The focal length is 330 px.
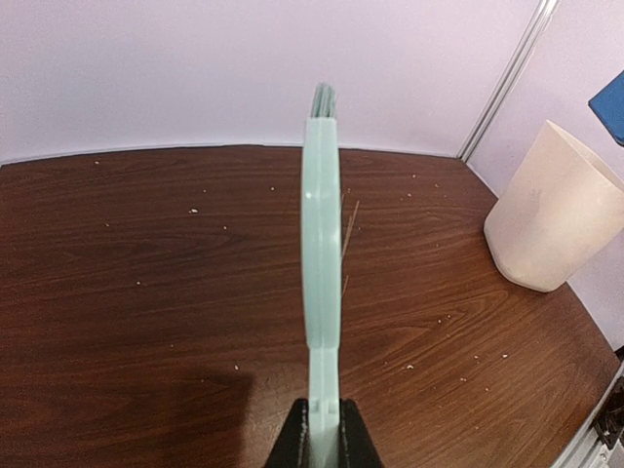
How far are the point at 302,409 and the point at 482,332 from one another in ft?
1.455

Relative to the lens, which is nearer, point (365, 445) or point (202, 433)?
point (365, 445)

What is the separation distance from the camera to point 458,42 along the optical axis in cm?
61.4

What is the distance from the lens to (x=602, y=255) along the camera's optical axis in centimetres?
55.1

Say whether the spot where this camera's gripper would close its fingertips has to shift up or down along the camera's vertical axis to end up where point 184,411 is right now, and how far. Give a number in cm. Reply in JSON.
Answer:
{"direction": "down", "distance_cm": 10.6}

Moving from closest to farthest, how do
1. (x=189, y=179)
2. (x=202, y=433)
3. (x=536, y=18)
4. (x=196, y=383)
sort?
(x=202, y=433), (x=196, y=383), (x=189, y=179), (x=536, y=18)

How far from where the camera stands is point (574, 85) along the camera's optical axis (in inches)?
22.62

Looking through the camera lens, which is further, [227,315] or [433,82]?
[433,82]

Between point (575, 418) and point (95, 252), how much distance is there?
0.747 m

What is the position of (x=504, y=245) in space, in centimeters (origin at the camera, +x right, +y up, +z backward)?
(34.4, -0.2, -54.8)

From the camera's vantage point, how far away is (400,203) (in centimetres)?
60.8

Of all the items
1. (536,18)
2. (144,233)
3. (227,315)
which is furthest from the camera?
(536,18)

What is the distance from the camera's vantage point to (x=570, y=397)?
0.393 metres

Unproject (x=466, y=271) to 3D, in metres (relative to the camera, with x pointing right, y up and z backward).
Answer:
(0.252, -0.047, -0.527)

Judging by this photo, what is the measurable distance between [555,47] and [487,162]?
1.298 ft

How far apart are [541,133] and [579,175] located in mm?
133

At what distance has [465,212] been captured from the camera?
26.31 inches

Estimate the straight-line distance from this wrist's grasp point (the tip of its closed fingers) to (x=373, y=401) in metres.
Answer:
0.271

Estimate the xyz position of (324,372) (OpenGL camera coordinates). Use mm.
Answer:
(1, -36, -87)

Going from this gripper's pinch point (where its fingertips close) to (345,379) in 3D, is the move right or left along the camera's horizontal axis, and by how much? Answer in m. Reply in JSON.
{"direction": "right", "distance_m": 0.027}

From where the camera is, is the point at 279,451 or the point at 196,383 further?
the point at 196,383

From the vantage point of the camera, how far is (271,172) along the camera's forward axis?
560 mm

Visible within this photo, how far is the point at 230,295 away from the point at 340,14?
507 millimetres

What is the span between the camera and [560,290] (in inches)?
23.14

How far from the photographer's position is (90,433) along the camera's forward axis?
0.217 meters

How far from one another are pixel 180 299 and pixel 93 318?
0.106 metres

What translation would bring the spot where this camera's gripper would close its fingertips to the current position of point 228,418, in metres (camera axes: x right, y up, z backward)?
(-0.088, -0.114, -0.182)
